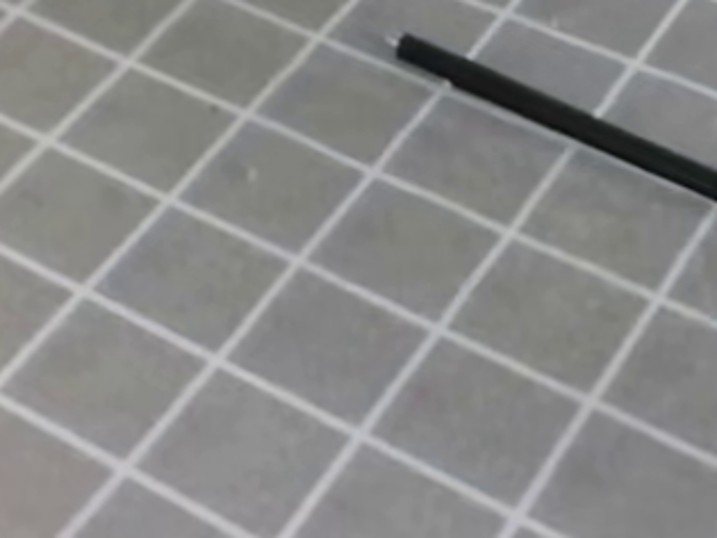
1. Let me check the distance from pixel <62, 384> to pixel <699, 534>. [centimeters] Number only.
18.2
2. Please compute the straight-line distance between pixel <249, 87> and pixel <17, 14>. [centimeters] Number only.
9.0
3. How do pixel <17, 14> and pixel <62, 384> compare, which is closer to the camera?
pixel <62, 384>
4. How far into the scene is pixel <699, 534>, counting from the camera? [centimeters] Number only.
34.8
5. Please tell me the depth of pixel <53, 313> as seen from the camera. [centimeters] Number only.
41.6
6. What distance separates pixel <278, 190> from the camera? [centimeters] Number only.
43.5
